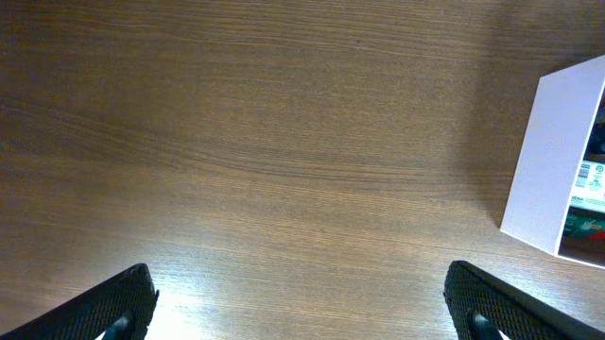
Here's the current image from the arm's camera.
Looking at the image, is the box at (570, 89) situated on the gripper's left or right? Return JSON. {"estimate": "right"}
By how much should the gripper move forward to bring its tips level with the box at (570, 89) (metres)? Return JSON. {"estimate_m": 0.240}
